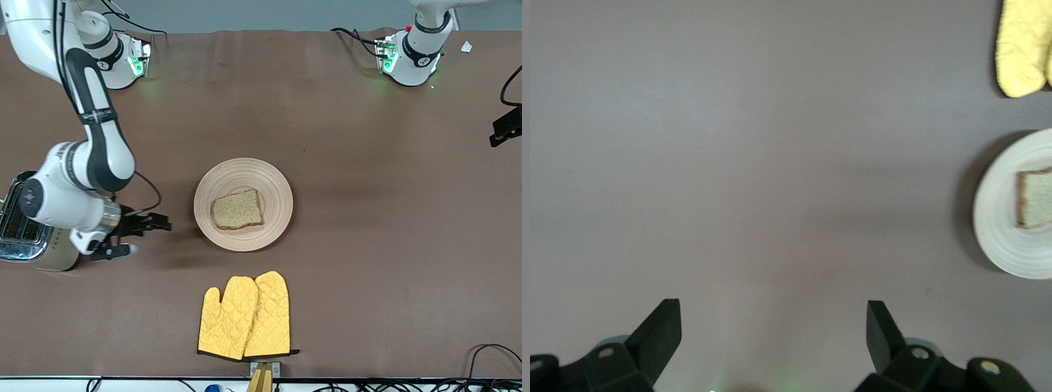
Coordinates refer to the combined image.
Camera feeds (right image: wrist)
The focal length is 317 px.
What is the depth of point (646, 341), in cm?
11.7
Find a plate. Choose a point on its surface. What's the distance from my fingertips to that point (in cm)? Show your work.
Where the fingertips would meet: pixel (773, 319), depth ≈ 16.4 cm
Plate: pixel (998, 224), depth ≈ 62.8 cm
Ahead = object depth - fingertip depth = 62.8 - 16.4 = 46.4 cm
Right of the fingertips ≈ 42.1 cm
Down from the fingertips ≈ -1.1 cm
Straight-line distance = √(ahead² + right² + down²) = √(46.4² + 42.1² + (-1.1)²) = 62.7 cm
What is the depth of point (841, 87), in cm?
57.8
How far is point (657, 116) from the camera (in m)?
0.57
